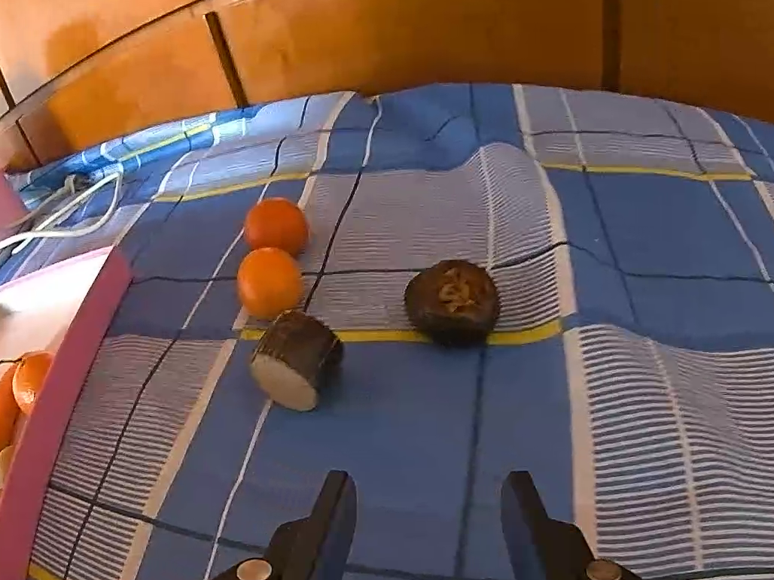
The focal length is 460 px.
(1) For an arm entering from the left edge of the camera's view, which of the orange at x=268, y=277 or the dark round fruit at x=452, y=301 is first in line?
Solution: The orange.
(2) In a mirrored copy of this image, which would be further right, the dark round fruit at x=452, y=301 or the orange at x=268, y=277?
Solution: The orange.
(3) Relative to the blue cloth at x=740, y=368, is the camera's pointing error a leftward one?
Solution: Yes.
